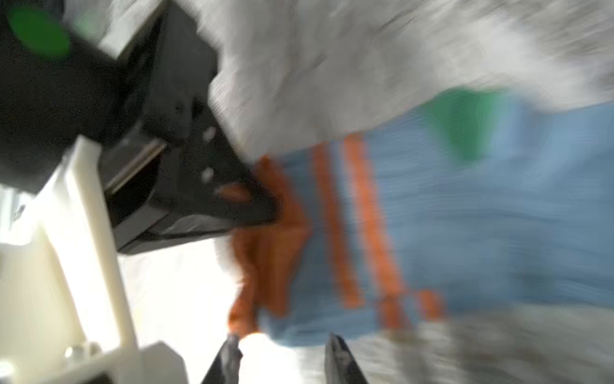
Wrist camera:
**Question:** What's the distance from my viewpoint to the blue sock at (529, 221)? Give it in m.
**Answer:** 0.168 m

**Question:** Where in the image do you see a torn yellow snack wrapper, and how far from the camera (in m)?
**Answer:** can't see any torn yellow snack wrapper

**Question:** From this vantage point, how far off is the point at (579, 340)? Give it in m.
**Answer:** 0.152 m

